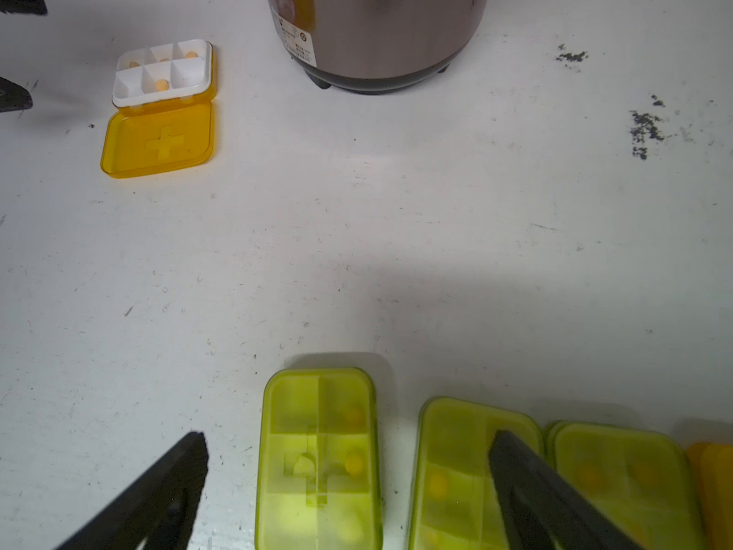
**Question:** I'm trying to figure out which is closer to the gripper's fingertips, the cooker or the closed lime-green pillbox seen at (319, 457). Which is it?
**Answer:** the closed lime-green pillbox

**Question:** Imagine someone sliding the orange-lidded pillbox seen at (161, 110) over to the cooker. Right or left, in the image?
**Answer:** right

**Question:** Using the closed lime-green pillbox seen at (319, 457) as the baseline, is the orange-lidded pillbox seen at (161, 110) closer to the camera or farther from it?
**Answer:** farther

**Question:** Where is the orange-lidded pillbox seen at (161, 110) vertically in the frame compared to the closed lime-green pillbox seen at (319, 457), up or down?
**Answer:** up

